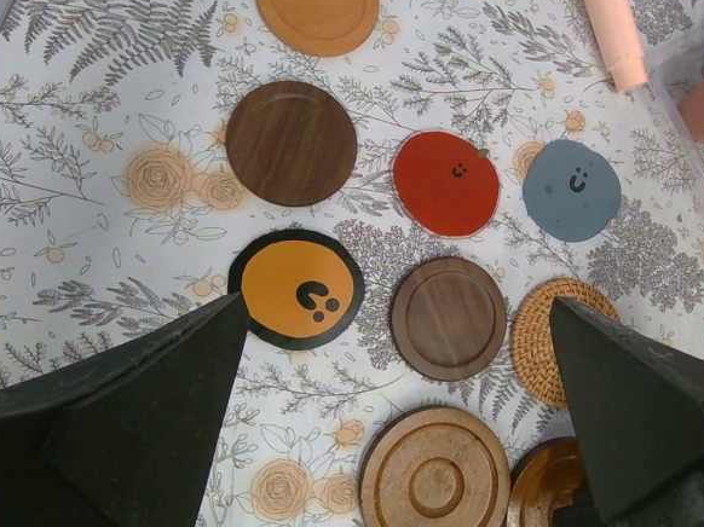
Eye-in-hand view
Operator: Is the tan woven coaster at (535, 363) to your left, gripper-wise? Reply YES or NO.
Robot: NO
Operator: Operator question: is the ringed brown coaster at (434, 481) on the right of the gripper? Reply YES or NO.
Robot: YES
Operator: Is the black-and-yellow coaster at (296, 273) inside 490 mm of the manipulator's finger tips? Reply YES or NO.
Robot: YES
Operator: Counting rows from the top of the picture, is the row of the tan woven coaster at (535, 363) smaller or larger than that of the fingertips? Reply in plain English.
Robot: The row number is larger for the tan woven coaster at (535, 363).
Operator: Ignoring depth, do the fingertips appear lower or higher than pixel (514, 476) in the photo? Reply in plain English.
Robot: The fingertips are higher in the photo.
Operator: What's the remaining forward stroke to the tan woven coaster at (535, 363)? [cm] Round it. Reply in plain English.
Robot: Only counting the approach direction, the tan woven coaster at (535, 363) is forward of the fingertip plane by 10 cm.
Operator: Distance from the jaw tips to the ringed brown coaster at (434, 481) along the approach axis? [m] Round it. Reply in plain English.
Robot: The forward distance from the fingertips along the approach axis to the ringed brown coaster at (434, 481) is 0.02 m.
